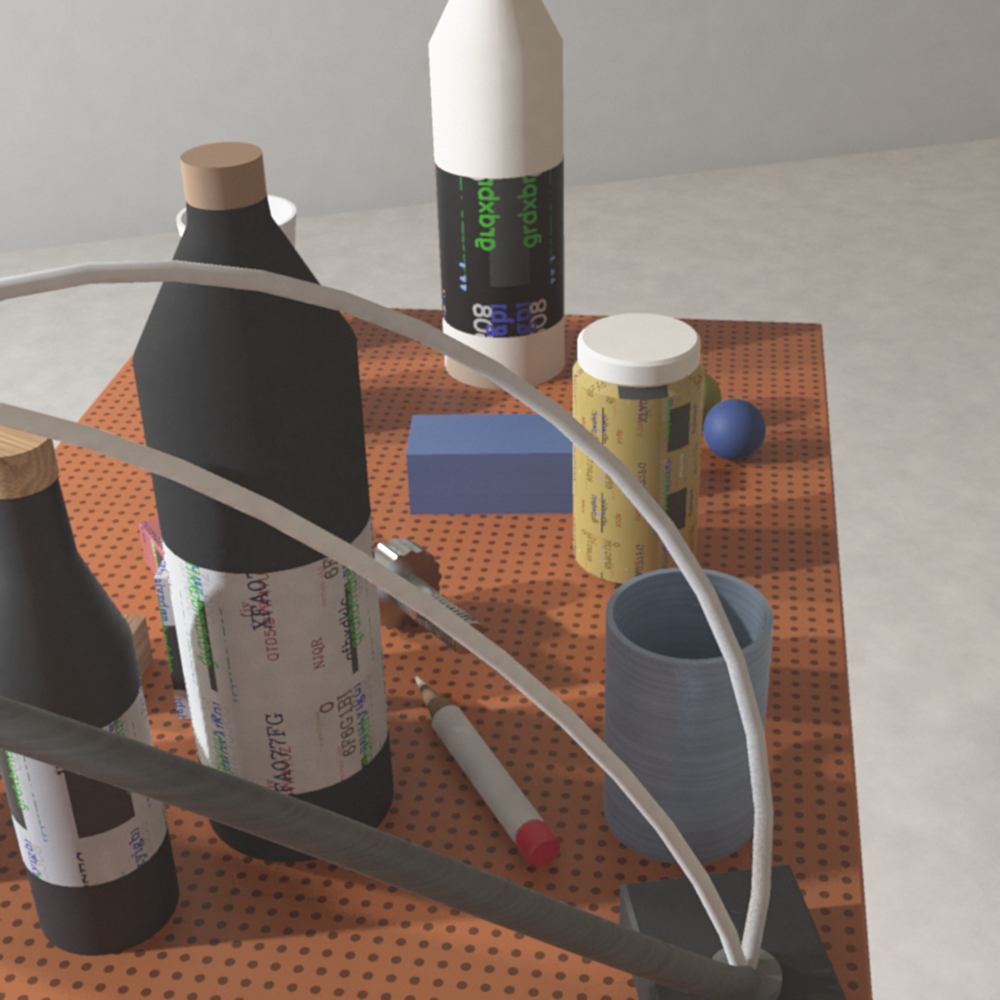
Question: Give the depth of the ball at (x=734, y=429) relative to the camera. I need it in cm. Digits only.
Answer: 95.8

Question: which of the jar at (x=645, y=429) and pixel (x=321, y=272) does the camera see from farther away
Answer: pixel (x=321, y=272)

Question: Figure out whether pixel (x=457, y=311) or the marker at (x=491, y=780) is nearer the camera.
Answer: marker at (x=491, y=780)

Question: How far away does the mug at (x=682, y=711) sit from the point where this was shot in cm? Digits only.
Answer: 63.0

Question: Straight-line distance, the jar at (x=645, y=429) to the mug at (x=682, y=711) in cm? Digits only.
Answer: 21.3

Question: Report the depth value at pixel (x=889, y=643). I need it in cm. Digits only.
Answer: 199.6

